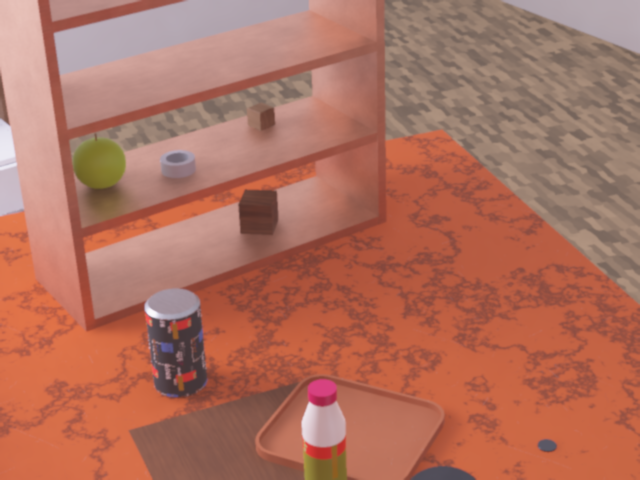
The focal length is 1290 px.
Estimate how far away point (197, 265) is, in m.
1.828
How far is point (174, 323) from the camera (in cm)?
152.1
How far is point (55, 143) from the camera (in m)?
1.588
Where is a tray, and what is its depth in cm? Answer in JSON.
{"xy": [371, 427], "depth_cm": 151.2}
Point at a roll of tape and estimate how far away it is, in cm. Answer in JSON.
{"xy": [178, 164], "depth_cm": 175.4}
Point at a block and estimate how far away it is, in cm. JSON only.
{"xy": [261, 116], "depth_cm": 187.4}
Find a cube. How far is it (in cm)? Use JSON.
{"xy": [258, 212], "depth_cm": 188.1}
